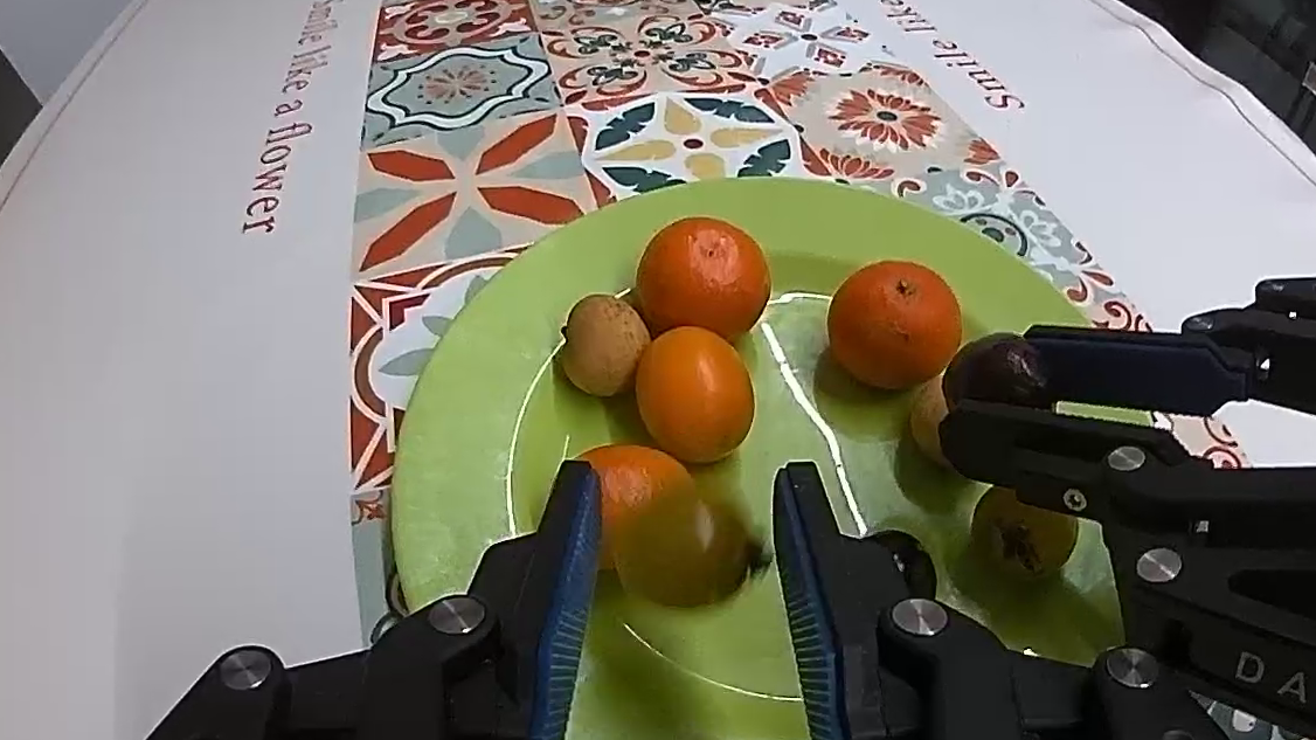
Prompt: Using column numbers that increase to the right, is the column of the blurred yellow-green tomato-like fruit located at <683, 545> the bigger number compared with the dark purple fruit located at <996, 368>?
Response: no

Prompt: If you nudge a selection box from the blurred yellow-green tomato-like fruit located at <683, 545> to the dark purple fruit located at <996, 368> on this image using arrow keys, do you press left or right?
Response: right

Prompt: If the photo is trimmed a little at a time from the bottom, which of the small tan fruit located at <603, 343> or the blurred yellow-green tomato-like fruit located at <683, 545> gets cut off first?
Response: the blurred yellow-green tomato-like fruit

